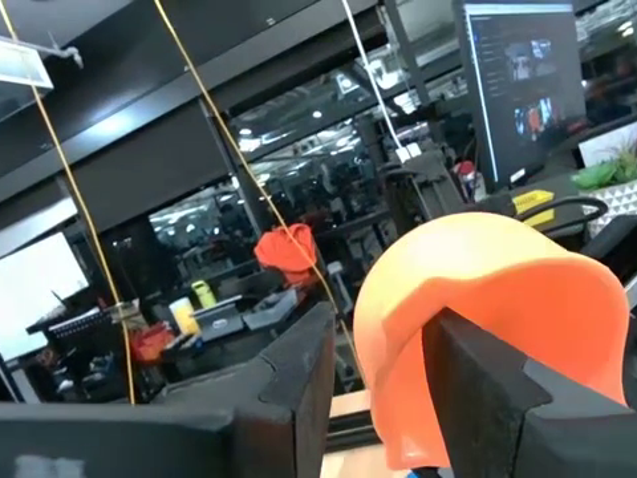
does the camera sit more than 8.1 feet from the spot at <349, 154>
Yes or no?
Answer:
yes
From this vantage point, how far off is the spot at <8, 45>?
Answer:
approximately 11 feet
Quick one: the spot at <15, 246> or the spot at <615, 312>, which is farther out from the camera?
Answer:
the spot at <15, 246>
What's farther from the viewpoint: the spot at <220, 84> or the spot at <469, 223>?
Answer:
the spot at <220, 84>
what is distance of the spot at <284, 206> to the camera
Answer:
approximately 11 feet
